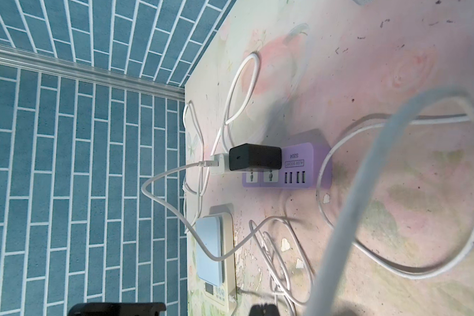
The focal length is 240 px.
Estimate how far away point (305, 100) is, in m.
0.32
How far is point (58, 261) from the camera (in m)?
0.61
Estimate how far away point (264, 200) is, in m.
0.39
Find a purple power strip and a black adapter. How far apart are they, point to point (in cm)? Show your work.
Purple power strip: pixel (301, 156), depth ~ 27.9 cm
Black adapter: pixel (256, 158), depth ~ 28.8 cm
Offset in the image plane ~ 5.2 cm
Depth offset = 28.8 - 27.9 = 0.9 cm
Distance = sqrt(offset in the image plane**2 + depth offset**2) = sqrt(5.2**2 + 0.9**2) = 5.3 cm
